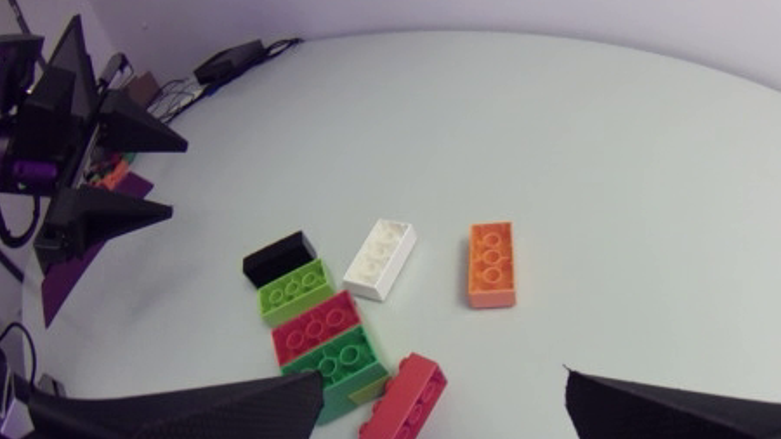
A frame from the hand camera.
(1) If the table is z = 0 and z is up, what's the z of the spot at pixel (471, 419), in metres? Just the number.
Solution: 0.000
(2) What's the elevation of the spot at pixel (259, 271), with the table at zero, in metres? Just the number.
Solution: 0.023
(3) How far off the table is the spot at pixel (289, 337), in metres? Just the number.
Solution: 0.040
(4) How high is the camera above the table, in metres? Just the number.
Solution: 0.239
